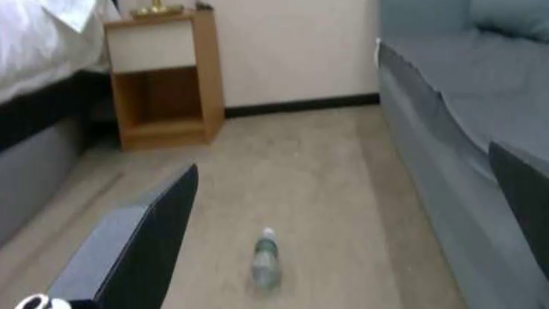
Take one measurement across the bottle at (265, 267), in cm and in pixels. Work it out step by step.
Physical span ≈ 14.3 cm
Endpoints: (265, 229), (265, 290)
Apparent span = 290 − 229 = 61 px
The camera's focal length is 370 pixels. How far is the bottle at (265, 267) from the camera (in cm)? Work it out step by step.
Distance from the camera = focal length × physical span ÷ apparent span = 370 × 14.3 ÷ 61 = 86.7 cm
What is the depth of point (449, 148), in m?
0.674
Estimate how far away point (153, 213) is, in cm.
9.1
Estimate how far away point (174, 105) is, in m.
1.875
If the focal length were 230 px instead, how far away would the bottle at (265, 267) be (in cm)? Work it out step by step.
Distance from the camera = focal length × physical span ÷ apparent span = 230 × 14.3 ÷ 61 = 53.9 cm
